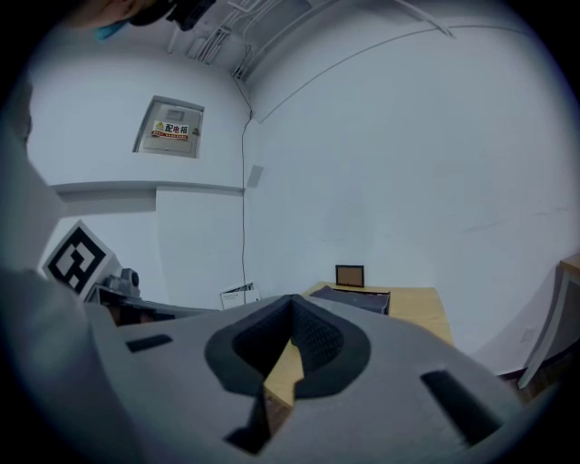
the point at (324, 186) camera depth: 73 cm.
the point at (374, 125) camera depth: 51 cm.
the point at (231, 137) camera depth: 100 cm.
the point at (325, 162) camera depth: 71 cm.
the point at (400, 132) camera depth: 44 cm.
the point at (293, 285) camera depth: 92 cm.
